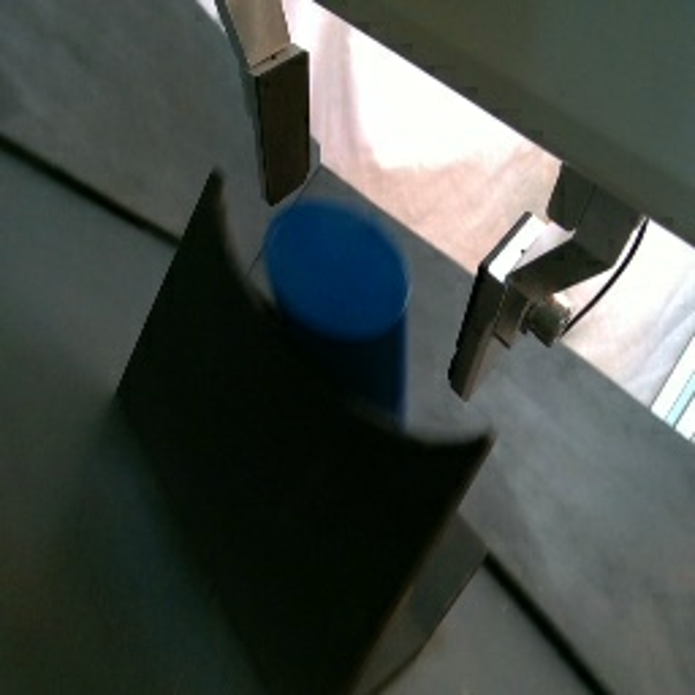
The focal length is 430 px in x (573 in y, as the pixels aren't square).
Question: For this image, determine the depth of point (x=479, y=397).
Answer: 37.2 centimeters

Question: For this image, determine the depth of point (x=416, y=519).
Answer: 9.8 centimeters

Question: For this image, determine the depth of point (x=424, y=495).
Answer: 9.7 centimeters

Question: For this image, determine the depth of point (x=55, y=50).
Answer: 30.8 centimeters

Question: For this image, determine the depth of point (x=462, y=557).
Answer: 18.0 centimeters

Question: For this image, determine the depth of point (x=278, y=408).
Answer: 12.2 centimeters

